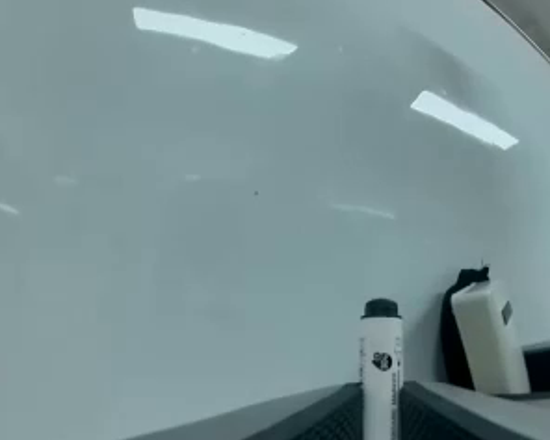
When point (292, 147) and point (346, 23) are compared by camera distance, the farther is point (346, 23).
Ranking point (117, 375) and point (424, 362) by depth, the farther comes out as point (424, 362).
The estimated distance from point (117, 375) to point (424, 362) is 172mm.
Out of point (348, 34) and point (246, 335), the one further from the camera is point (348, 34).
